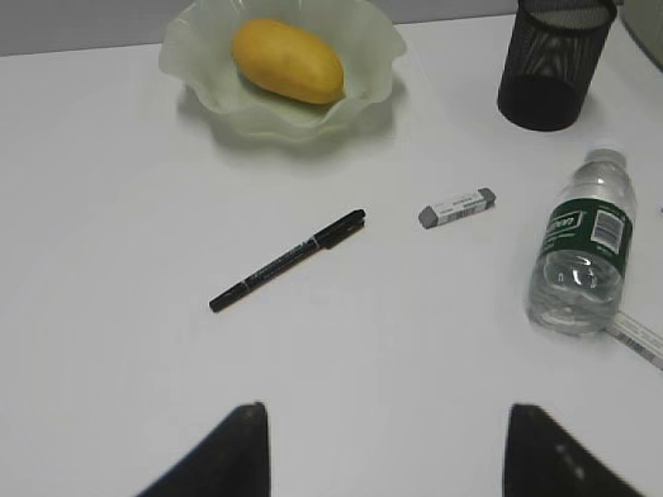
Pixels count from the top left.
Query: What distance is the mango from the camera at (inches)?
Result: 21.7
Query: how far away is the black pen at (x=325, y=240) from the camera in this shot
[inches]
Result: 18.9
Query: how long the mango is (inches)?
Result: 4.4
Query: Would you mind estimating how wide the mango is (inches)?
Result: 2.4
